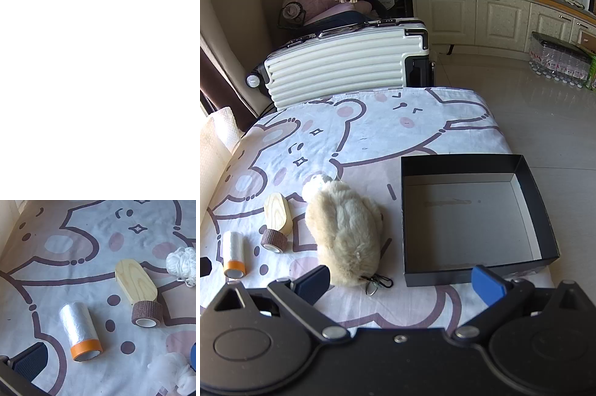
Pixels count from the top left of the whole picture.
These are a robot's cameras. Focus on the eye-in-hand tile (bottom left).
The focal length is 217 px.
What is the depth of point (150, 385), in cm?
28.2
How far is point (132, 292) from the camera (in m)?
0.333
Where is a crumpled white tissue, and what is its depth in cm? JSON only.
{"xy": [173, 369], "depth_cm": 26.2}
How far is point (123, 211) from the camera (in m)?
0.460
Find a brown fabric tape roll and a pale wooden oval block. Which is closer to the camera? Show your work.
Brown fabric tape roll: pixel (147, 314), depth ≈ 29.2 cm
Pale wooden oval block: pixel (136, 284), depth ≈ 33.9 cm
Comparison: 29.2 < 33.9
Closer: brown fabric tape roll
